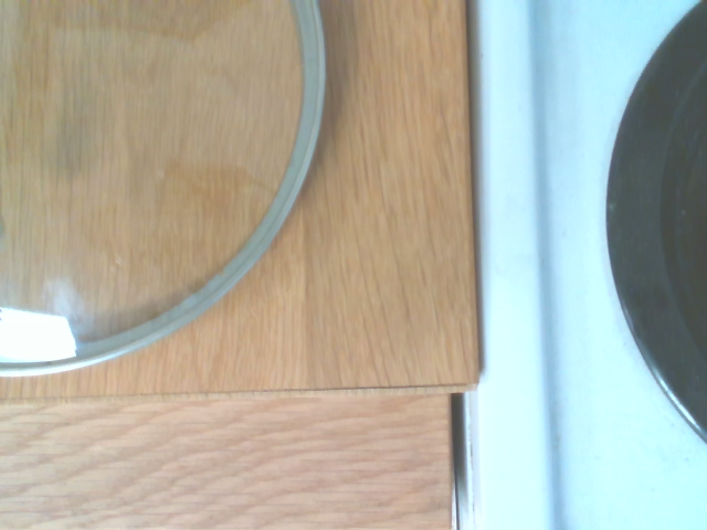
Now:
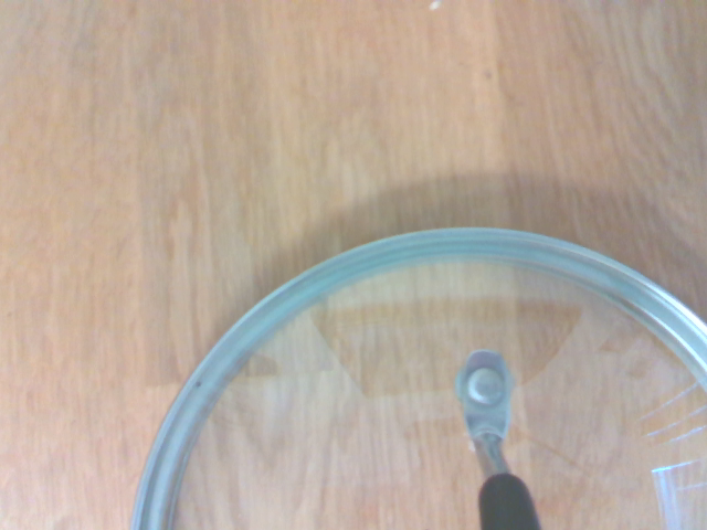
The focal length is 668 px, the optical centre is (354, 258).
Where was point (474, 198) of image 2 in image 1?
out of view
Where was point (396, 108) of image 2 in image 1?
out of view
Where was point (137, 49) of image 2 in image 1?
out of view
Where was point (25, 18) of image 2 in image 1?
out of view
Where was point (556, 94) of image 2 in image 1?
out of view
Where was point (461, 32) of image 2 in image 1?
out of view
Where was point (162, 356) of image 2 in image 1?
out of view
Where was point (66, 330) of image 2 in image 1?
out of view
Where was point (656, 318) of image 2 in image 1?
out of view
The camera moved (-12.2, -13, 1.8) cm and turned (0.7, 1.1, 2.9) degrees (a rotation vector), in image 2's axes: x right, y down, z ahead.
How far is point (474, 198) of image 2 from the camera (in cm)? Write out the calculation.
In image 1: out of view, so can't triangulate
Depth by eye ≈ 19.1 cm
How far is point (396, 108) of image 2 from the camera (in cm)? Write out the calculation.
In image 1: out of view, so can't triangulate
Depth by eye ≈ 19.2 cm
